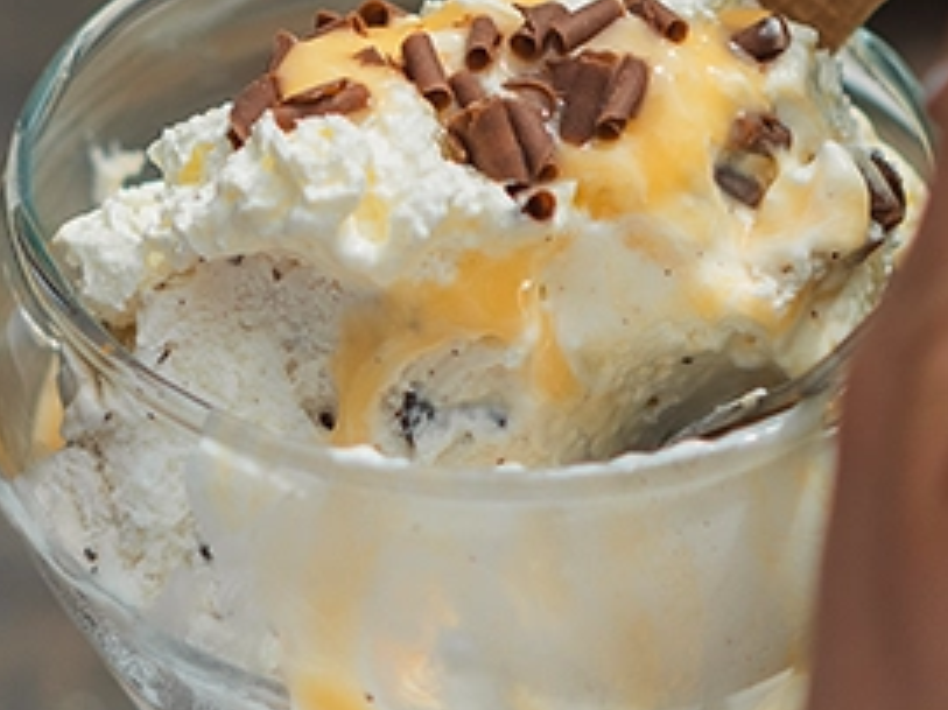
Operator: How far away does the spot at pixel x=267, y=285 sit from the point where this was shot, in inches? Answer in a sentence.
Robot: The spot at pixel x=267, y=285 has a depth from the camera of 15.5 in.
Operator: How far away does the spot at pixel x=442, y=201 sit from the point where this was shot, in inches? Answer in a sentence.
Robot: The spot at pixel x=442, y=201 has a depth from the camera of 14.8 in.
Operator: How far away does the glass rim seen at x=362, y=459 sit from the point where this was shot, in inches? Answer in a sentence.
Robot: The glass rim seen at x=362, y=459 has a depth from the camera of 14.6 in.
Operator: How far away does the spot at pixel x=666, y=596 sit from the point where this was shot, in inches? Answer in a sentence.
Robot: The spot at pixel x=666, y=596 has a depth from the camera of 14.7 in.
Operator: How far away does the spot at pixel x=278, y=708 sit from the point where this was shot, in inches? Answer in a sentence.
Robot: The spot at pixel x=278, y=708 has a depth from the camera of 15.4 in.
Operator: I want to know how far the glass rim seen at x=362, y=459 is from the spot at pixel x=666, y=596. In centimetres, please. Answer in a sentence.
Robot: The glass rim seen at x=362, y=459 and the spot at pixel x=666, y=596 are 3.4 cm apart.
